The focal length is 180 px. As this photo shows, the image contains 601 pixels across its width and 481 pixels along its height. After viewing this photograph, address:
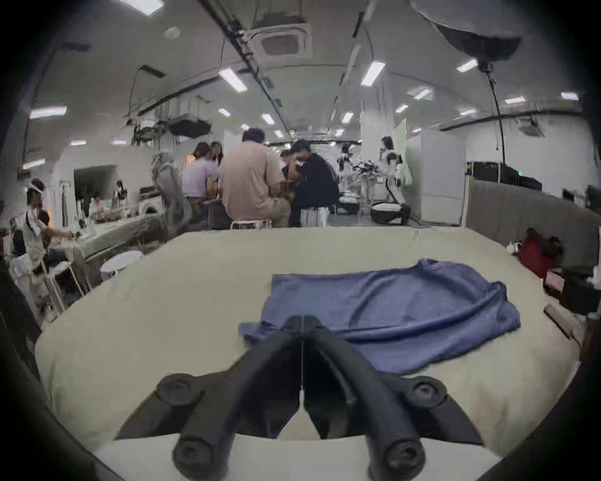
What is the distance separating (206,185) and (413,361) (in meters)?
1.80

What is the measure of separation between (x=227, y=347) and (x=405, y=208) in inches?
123.00

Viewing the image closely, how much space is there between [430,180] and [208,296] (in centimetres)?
348.9

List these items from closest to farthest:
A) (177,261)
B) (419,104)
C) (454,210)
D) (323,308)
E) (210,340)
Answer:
(210,340), (323,308), (177,261), (454,210), (419,104)

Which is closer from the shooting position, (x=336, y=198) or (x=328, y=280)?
(x=328, y=280)

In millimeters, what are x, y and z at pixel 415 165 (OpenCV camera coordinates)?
(2169, -1434, 2726)

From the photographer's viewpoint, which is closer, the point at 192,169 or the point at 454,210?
the point at 192,169

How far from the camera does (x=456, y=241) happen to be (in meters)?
0.69

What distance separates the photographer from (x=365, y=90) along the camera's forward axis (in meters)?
4.28

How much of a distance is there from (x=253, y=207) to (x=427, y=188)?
9.663 feet

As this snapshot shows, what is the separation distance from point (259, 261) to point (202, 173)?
1.32 meters

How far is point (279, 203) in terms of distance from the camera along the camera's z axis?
154.4 cm

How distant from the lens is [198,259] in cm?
63.4

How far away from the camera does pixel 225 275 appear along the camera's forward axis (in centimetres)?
52.1

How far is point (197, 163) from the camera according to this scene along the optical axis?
4.664ft

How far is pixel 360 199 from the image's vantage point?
357.5 cm

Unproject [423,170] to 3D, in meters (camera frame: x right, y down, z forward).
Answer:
(2.143, -1.227, 2.468)

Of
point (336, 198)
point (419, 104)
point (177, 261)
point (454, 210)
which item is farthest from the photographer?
point (419, 104)

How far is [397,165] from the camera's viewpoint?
8.250 ft

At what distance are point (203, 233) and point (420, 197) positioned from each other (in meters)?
3.32

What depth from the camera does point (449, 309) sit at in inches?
11.02

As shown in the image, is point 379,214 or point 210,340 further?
point 379,214

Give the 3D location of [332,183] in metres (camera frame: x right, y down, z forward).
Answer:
(0.347, -0.627, 1.845)
